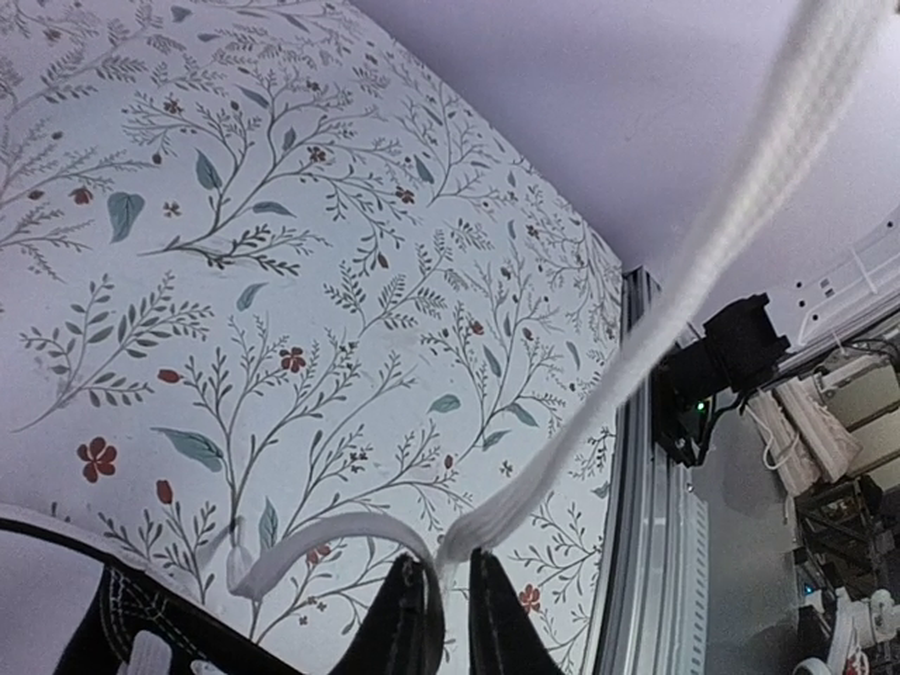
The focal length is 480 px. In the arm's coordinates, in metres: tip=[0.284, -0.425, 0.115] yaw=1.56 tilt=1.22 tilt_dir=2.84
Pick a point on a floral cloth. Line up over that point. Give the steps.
Floral cloth: pixel (298, 298)
Going straight down, the gripper lands at: (273, 598)
Gap right in the image ≈ -0.016 m, ignoring height (the point only appears right of the landing spot because of the viewpoint)
Gap up in the image ≈ 0.148 m
Image right, in the arm's axes = (cos(yaw), sin(yaw)) = (cos(1.56), sin(1.56)) = (0.011, 1.000)
Image up, in the arm's axes = (-sin(yaw), cos(yaw)) = (-1.000, 0.011)
Move = gap right × image right + gap up × image up = -0.016 × (0.011, 1.000) + 0.148 × (-1.000, 0.011) = (-0.148, -0.014) m
New position = tip + move = (0.284, -0.425) + (-0.148, -0.014) = (0.136, -0.439) m
Length of the move = √((-0.148)² + (-0.014)²) = 0.149 m
Lined up to begin with (within 0.02 m)? 0.149 ≥ 0.02, so no
